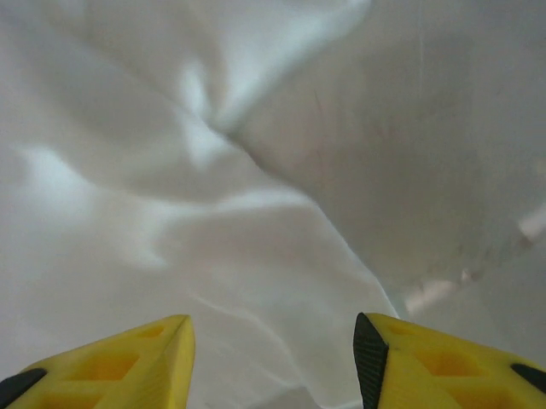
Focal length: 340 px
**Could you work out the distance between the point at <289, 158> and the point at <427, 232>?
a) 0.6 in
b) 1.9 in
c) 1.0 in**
b

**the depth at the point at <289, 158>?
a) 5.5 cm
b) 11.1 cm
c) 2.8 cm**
b

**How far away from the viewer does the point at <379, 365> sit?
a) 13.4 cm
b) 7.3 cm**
b

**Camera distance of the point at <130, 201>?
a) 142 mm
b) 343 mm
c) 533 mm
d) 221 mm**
a

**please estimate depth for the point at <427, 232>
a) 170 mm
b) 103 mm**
b

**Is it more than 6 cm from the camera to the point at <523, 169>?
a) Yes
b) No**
a

